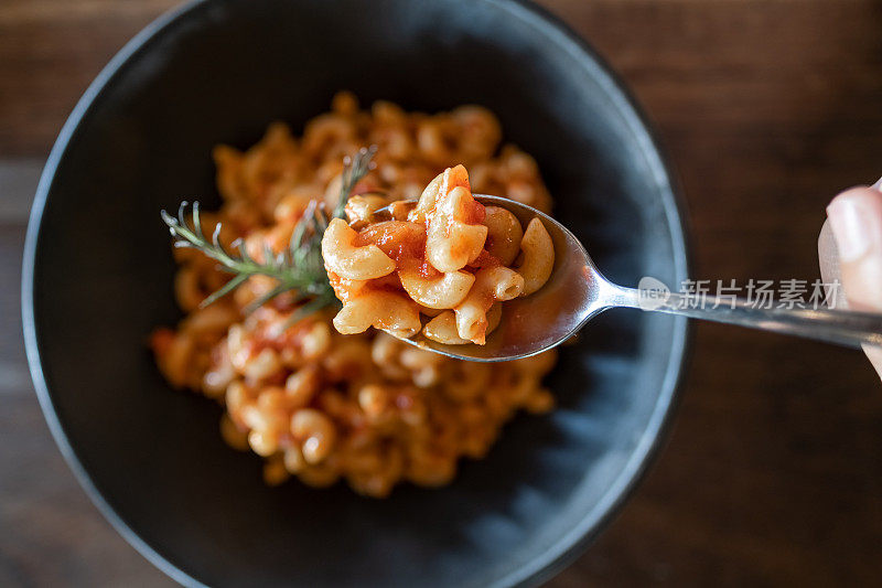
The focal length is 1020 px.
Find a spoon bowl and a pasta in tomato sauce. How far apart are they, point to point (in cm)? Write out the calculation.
Spoon bowl: at (540, 307), depth ~ 26.8 cm
Pasta in tomato sauce: at (369, 371), depth ~ 32.8 cm
Difference in the image plane ~ 5.4 cm
Depth difference = 32.8 - 26.8 = 6.0 cm
Distance = sqrt(difference in the image plane**2 + depth difference**2) = sqrt(5.4**2 + 6.0**2) = 8.1 cm
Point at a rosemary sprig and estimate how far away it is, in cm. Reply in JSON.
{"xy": [283, 263], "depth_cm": 30.0}
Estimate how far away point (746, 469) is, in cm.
35.3
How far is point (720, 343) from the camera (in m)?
0.354
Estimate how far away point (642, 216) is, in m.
0.310
